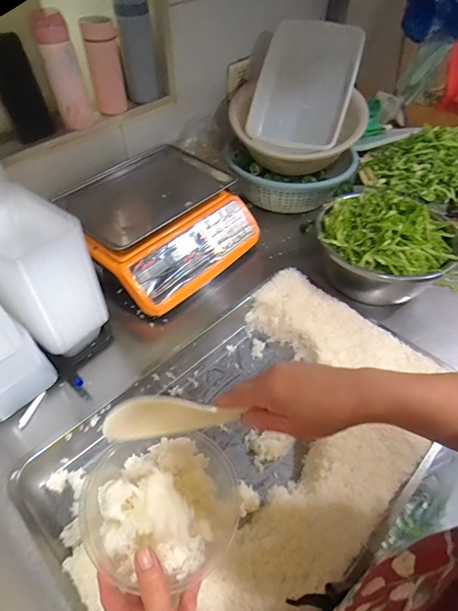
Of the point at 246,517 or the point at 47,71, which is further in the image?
the point at 47,71

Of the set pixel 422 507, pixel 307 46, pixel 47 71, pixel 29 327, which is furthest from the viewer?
pixel 422 507

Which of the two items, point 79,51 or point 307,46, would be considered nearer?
point 79,51

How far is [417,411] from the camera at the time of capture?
325 millimetres

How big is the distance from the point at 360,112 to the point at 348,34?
18.2 cm

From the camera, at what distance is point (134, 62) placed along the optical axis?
0.803 m

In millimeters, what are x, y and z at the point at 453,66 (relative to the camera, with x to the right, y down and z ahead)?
(671, -713, 1121)

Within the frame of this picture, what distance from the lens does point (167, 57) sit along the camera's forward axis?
33.13 inches

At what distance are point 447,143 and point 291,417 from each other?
89.8 cm

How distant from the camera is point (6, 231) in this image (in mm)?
582

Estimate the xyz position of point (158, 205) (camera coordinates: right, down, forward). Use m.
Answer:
(-0.195, -0.276, 1.034)

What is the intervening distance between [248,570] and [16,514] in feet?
1.105

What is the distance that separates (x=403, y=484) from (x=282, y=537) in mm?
176

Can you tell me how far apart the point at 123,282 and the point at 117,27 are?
1.643ft

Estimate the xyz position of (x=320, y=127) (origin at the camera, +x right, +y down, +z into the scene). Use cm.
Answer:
(24.8, -48.1, 101.6)

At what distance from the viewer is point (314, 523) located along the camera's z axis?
46.0 cm

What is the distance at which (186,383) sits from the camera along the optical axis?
0.641 metres

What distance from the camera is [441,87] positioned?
1.094 metres

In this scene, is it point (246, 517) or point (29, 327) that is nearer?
point (246, 517)

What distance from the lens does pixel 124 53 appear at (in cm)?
79.3

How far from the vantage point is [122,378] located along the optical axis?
2.417 ft

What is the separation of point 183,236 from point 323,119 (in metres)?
0.554

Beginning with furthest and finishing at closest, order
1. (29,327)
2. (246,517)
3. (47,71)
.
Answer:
(47,71) > (29,327) > (246,517)
